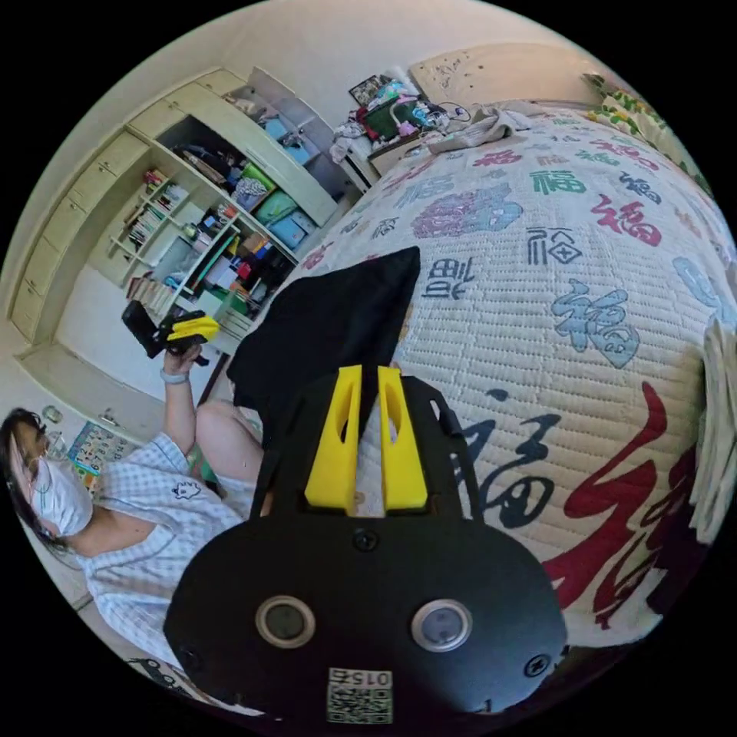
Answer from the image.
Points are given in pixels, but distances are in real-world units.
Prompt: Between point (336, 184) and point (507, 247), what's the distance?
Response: 292cm

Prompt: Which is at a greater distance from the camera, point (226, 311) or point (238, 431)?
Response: Point (226, 311)

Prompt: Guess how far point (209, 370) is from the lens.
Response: 222cm

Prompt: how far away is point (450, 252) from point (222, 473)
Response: 72cm

